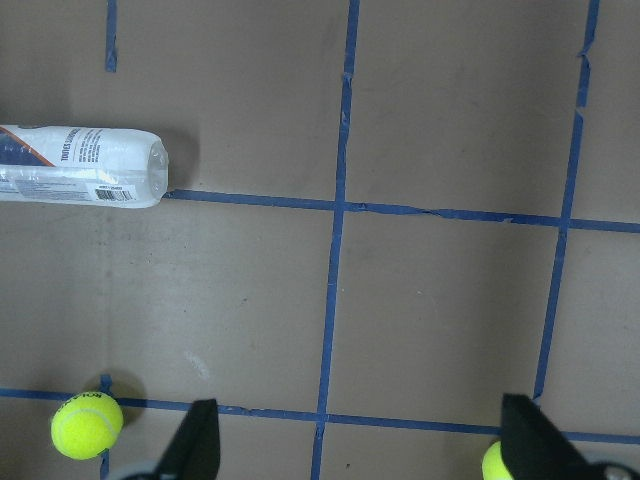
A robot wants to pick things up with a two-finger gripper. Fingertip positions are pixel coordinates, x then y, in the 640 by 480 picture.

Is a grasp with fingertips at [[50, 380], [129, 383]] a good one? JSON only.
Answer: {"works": false, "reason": "misses"}

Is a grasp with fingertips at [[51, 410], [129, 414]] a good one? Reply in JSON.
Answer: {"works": true}

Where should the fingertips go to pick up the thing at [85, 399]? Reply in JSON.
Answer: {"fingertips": [[59, 394], [122, 448]]}

